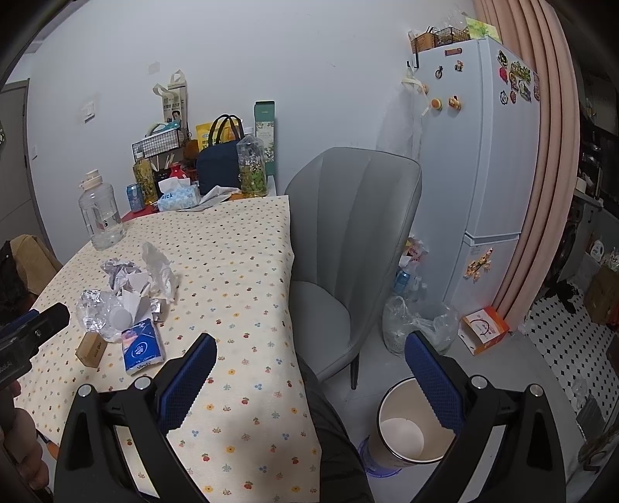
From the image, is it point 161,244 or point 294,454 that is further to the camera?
point 161,244

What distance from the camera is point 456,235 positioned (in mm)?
890

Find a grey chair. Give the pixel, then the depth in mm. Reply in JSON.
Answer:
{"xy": [348, 240], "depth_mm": 678}

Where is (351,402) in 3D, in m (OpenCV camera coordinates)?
(0.174, 0.569, 0.855)

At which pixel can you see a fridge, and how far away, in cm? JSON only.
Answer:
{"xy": [487, 174], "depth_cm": 64.0}

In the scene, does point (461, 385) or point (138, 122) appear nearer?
point (461, 385)

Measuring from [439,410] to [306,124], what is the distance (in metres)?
1.17

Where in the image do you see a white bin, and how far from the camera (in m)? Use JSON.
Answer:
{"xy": [409, 425], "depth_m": 0.571}

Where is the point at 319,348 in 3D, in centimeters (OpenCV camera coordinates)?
(2.6, 21.7, 59.8)

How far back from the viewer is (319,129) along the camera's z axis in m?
1.01

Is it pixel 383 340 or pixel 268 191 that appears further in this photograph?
pixel 383 340

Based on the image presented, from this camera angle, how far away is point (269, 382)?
22.0 cm

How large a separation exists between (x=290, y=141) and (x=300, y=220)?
514 millimetres

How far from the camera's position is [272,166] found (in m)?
1.02

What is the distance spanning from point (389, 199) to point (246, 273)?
0.35 m

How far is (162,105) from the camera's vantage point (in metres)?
0.74

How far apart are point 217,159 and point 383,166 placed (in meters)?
0.54

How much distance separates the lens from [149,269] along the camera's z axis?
11.51 inches

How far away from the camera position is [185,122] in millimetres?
858

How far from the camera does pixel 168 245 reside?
476 mm
